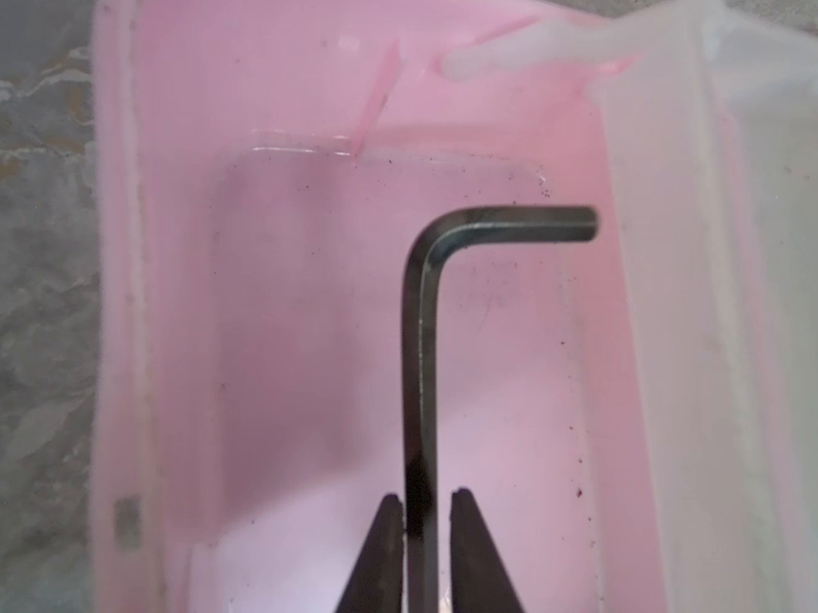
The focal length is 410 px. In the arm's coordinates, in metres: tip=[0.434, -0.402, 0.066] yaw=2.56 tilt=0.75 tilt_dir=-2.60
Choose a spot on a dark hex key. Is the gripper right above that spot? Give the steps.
Dark hex key: pixel (420, 347)
Spot straight below the gripper: (422, 519)
Offset right in the picture: about -0.003 m
Offset up in the picture: about 0.035 m
Picture right, in the arm's axes = (cos(yaw), sin(yaw)) = (cos(2.56), sin(2.56)) = (-0.836, 0.549)
Picture up, in the arm's axes = (-sin(yaw), cos(yaw)) = (-0.549, -0.836)
Move = offset right * picture right + offset up * picture up = -0.003 * (-0.836, 0.549) + 0.035 * (-0.549, -0.836) = (-0.017, -0.031) m
Goal = tip + move = (0.434, -0.402) + (-0.017, -0.031) = (0.417, -0.433) m
Length of the move = sqrt((-0.017)^2 + (-0.031)^2) = 0.035 m
Lined up (within 0.02 m)? 0.035 >= 0.02, so no
